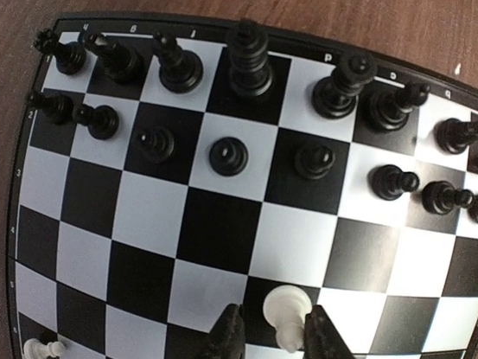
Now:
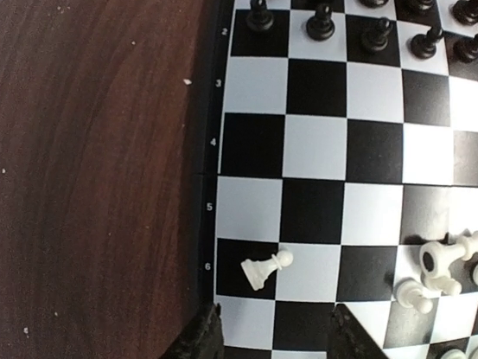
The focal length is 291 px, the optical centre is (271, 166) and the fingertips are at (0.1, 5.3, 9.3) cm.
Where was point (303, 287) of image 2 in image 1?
out of view
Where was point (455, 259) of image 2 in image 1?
out of view
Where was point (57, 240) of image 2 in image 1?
out of view
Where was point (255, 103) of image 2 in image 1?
[40, 201]
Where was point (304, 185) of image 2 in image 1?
[72, 293]
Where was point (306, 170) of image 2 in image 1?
[73, 280]
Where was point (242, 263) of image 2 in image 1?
[26, 342]
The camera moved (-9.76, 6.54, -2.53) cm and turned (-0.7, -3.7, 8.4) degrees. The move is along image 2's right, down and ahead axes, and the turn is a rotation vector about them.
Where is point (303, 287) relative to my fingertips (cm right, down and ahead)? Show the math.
Match in image 1: out of view, so can't triangulate
Depth: about 14.1 cm
Right of the camera: about 1.7 cm
Down from the camera: about 6.2 cm
Offset = (right, down, depth) - fingertips = (1.7, 6.2, 14.1) - (0.1, 5.3, 9.3) = (1.6, 0.9, 4.8) cm
Would closing now pinch that exact spot? no
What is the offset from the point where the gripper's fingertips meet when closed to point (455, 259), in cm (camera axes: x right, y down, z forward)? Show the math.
Match in image 1: out of view, so can't triangulate
Depth: about 13.8 cm
Right of the camera: about 10.5 cm
Down from the camera: about 5.3 cm
Offset = (right, down, depth) - fingertips = (10.5, 5.3, 13.8) - (0.1, 5.3, 9.3) = (10.4, 0.0, 4.5) cm
Would closing now pinch that exact spot? no
